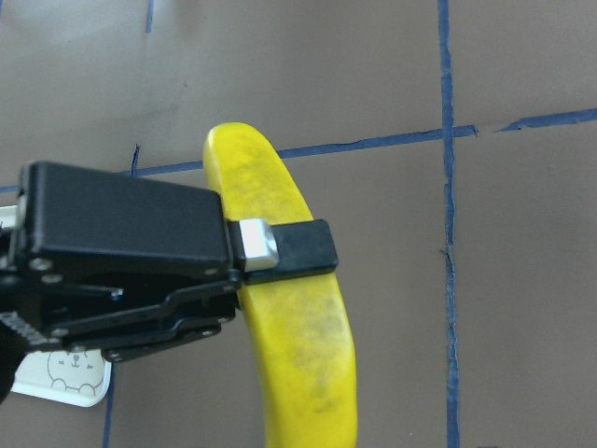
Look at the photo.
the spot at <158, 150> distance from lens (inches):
22
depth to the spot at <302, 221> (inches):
7
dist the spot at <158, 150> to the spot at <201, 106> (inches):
3
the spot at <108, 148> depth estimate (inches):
24
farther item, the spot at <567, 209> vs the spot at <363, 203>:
spot at <363, 203>
